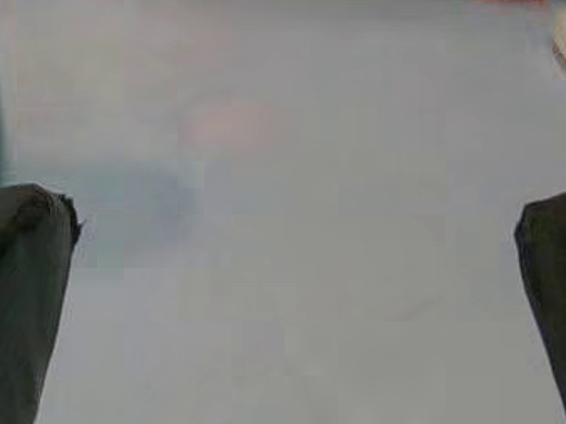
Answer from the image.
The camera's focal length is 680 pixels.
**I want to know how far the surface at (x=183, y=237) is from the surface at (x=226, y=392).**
8.3 centimetres

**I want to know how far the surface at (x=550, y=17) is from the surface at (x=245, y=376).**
41.1 centimetres

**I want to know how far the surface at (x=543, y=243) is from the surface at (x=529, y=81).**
34.8 centimetres

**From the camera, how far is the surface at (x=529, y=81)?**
41.7 centimetres

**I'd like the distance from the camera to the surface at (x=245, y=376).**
21.9 centimetres

